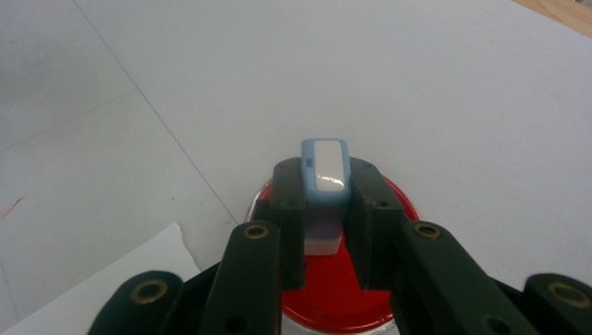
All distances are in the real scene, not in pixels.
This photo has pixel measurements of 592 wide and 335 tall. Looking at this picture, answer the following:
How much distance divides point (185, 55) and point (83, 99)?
0.226 ft

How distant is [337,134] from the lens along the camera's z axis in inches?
6.95

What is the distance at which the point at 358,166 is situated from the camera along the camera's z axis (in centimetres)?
9.5

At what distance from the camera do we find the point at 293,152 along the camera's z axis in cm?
16.9

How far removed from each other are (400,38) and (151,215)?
0.207 m

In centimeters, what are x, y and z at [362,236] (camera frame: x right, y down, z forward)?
(1.7, 1.8, 7.7)

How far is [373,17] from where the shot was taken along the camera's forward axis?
0.787 feet

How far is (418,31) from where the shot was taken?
0.233 meters

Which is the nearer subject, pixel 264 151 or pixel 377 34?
pixel 264 151

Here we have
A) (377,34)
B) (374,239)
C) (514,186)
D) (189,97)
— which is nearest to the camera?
(374,239)

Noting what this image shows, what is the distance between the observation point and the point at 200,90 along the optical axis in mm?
191

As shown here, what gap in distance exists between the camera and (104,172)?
158 millimetres

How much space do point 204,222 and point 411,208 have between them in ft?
0.306

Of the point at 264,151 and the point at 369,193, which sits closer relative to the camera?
the point at 369,193

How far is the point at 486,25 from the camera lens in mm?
240

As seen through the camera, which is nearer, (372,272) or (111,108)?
(372,272)

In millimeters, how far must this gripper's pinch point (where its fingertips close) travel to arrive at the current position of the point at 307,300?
45

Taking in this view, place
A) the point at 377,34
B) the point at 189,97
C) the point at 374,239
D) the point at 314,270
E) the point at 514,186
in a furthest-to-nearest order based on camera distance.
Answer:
1. the point at 377,34
2. the point at 189,97
3. the point at 514,186
4. the point at 314,270
5. the point at 374,239

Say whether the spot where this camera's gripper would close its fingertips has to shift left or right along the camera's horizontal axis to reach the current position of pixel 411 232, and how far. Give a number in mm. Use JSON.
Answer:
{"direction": "right", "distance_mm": 18}

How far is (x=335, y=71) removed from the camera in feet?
0.671

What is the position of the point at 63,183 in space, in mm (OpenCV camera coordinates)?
(-118, 8, 154)

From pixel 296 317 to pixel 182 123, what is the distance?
12.3 centimetres

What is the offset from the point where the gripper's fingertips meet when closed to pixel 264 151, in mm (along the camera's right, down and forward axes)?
(-26, -15, 56)

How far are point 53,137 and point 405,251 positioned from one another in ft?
0.631

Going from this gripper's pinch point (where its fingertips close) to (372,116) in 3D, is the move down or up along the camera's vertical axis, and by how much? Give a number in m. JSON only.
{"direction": "up", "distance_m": 0.037}

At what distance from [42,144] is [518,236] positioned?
0.253 metres

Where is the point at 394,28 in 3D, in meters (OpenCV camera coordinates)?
(0.077, -0.107, 0.234)
